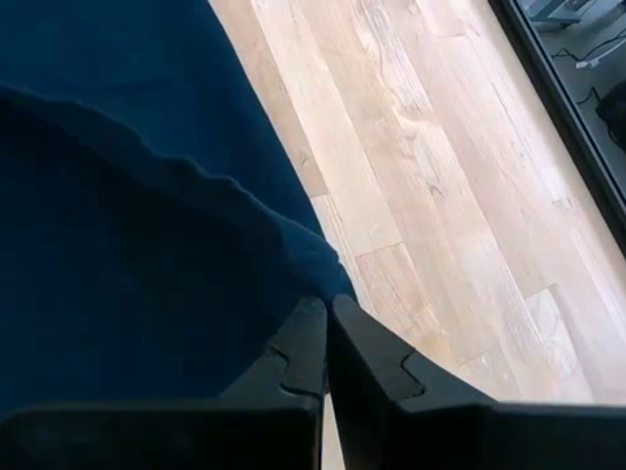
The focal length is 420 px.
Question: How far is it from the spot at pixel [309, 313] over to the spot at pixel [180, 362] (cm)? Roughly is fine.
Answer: 15

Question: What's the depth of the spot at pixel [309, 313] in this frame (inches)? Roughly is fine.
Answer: 4

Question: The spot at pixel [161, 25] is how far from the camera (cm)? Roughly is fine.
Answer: 28

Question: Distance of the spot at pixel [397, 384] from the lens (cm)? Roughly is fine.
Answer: 6

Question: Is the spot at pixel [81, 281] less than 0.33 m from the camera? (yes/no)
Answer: Yes.

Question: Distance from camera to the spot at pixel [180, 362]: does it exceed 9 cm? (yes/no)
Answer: Yes.

